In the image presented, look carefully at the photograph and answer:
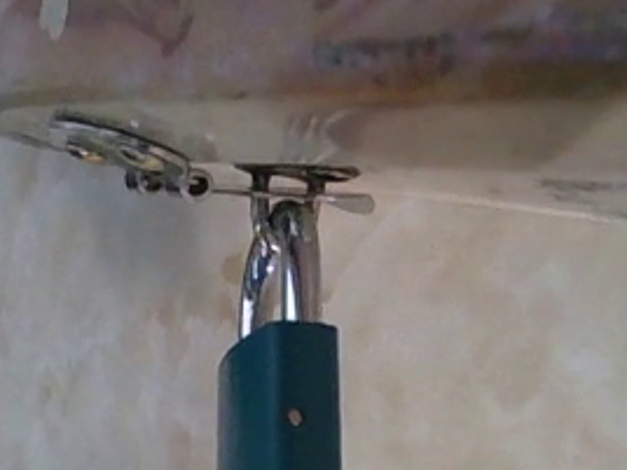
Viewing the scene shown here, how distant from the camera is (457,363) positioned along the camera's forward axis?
15.7 cm

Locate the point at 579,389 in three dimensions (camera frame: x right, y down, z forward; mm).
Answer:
(39, 23, 136)

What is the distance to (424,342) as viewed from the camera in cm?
16.5

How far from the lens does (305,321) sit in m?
0.092

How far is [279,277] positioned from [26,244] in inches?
11.30

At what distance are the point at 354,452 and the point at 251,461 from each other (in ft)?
0.303

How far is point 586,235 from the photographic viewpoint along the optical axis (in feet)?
0.460

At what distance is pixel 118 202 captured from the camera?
11.40 inches

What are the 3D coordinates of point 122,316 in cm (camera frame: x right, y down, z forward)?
(-5.8, 2.5, 27.6)

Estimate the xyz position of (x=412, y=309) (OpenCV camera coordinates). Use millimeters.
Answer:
(18, 14, 169)

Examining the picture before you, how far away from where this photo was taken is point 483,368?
0.152 m

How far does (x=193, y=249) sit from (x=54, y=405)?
106mm

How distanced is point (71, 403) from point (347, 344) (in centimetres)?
15.1

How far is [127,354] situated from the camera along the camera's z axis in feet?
0.883

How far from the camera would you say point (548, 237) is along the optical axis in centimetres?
14.6

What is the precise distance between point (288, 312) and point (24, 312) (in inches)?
11.15

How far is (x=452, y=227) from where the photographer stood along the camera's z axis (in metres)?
0.165

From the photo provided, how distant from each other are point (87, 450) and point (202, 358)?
0.259 ft
